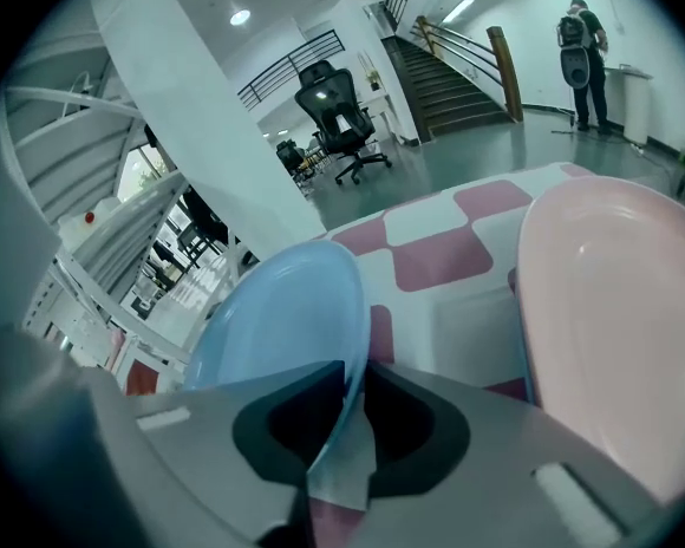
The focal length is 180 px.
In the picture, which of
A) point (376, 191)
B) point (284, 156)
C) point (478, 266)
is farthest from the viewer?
point (284, 156)

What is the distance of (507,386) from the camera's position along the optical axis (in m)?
0.06

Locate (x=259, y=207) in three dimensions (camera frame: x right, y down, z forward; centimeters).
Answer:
(-27.5, -21.8, 54.3)

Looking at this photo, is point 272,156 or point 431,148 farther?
point 431,148

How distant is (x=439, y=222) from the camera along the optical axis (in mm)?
174

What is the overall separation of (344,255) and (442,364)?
0.11 metres

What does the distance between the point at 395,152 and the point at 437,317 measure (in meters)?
2.47

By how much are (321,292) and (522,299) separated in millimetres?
145

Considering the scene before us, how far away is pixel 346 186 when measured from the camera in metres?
1.84

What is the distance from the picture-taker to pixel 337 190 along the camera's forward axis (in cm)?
188.3

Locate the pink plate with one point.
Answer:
(628,336)

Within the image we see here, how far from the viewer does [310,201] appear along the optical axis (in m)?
2.15

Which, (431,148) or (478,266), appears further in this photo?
(431,148)

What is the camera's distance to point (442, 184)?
999 mm

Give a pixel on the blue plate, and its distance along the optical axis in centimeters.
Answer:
(280, 324), 17.6 centimeters

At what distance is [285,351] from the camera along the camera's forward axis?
0.519 ft

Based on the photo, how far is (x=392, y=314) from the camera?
0.445 feet

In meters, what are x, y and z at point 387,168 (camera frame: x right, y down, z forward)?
(0.456, -1.099, 1.648)

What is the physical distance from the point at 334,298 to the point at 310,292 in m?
0.03
